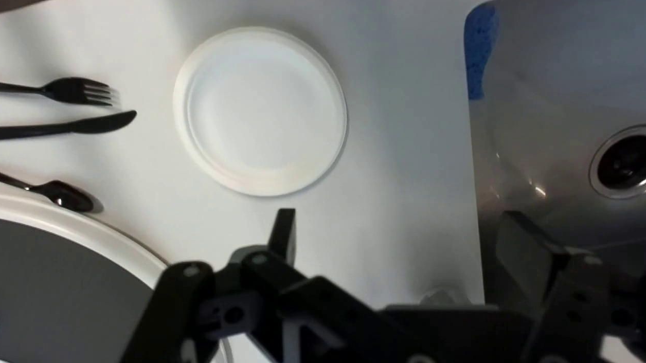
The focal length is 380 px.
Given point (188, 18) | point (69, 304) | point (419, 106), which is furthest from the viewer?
point (69, 304)

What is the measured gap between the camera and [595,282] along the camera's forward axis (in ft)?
0.34

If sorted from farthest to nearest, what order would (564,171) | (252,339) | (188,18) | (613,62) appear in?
(564,171), (613,62), (188,18), (252,339)

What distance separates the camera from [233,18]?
311mm

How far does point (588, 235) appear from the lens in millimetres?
602

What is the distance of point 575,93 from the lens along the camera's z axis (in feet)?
1.67

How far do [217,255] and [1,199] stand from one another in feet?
0.69

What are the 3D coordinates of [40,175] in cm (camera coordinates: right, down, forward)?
(-27.8, -0.6, 37.4)

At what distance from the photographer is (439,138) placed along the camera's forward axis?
352 millimetres

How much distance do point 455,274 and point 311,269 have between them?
0.16 metres

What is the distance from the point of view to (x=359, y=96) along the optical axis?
0.34 m

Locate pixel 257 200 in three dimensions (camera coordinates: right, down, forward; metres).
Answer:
(-0.066, 0.019, 0.382)

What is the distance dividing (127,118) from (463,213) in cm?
33.7

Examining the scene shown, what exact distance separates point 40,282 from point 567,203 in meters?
0.70

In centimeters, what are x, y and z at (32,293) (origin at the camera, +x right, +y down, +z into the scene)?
(-31.5, 12.1, 41.1)

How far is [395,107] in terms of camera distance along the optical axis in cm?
34.0

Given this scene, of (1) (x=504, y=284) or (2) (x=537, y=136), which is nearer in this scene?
(2) (x=537, y=136)

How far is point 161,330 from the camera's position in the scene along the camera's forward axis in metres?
0.09

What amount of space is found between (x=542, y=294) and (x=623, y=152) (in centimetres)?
55.4

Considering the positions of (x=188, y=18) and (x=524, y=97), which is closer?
(x=188, y=18)

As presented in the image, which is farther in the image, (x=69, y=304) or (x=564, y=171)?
(x=564, y=171)

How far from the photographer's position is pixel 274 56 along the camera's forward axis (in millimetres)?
317

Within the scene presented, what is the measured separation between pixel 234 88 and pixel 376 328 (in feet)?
0.95
